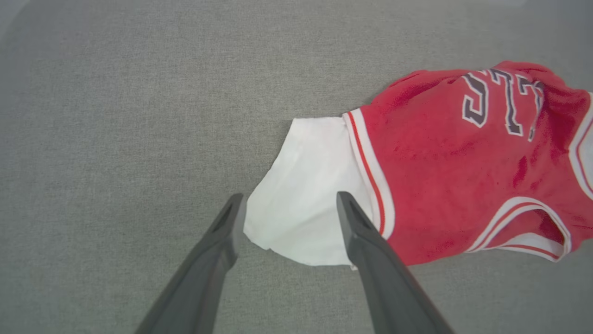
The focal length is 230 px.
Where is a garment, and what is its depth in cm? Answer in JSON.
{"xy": [470, 139], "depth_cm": 17.9}
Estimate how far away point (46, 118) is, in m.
0.206
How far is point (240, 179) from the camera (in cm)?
19.9
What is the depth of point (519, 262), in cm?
21.1
